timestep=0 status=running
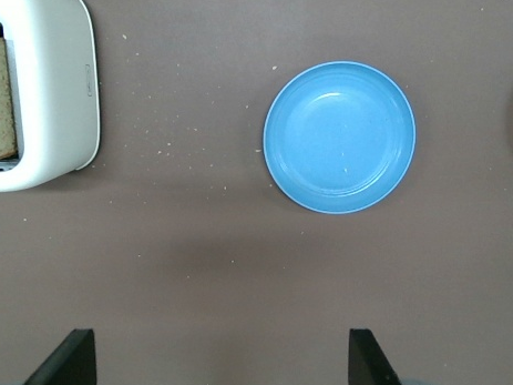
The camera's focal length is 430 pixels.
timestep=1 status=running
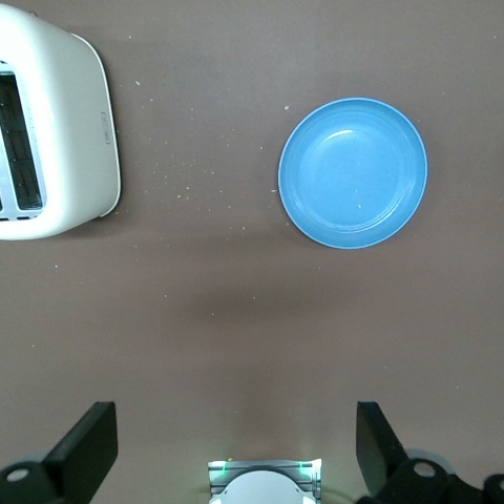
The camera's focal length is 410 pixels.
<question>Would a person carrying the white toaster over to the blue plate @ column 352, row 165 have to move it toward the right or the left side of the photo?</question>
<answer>Right</answer>
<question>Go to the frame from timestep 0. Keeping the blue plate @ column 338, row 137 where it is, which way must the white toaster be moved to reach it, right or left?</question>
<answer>Right</answer>
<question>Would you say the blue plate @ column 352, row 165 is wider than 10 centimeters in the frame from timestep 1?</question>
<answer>Yes</answer>
